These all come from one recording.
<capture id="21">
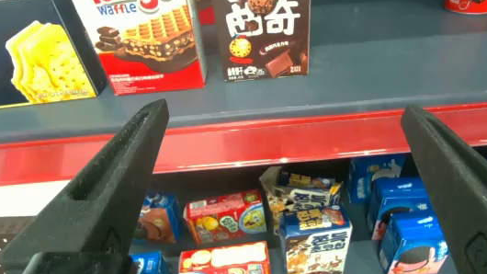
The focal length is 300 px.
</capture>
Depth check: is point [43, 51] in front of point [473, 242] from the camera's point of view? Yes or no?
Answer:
No.
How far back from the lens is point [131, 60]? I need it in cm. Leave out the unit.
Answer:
30.2
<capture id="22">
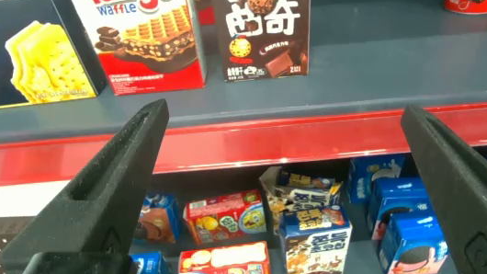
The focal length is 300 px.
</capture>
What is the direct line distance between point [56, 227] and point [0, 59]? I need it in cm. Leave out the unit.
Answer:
31.3
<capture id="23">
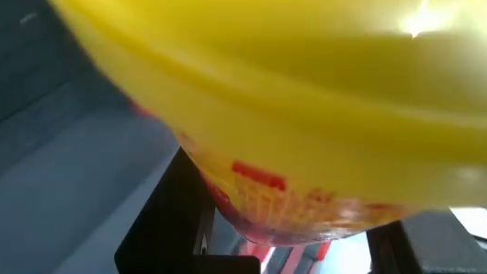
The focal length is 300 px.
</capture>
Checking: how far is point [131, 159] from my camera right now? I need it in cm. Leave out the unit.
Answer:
35.6
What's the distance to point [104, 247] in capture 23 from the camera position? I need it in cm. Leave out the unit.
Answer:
29.0
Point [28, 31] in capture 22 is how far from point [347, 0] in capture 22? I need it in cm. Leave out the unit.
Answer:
42.4
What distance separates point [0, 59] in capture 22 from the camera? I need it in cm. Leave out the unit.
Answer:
30.2
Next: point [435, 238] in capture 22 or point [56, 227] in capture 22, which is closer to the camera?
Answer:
point [56, 227] in capture 22
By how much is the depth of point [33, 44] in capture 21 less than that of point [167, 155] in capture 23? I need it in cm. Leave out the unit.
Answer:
7.3
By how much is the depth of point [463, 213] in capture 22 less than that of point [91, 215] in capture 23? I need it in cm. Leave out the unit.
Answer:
22.2
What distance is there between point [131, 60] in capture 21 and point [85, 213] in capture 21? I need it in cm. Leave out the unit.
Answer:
25.3
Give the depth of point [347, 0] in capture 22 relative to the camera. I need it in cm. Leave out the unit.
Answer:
46.2
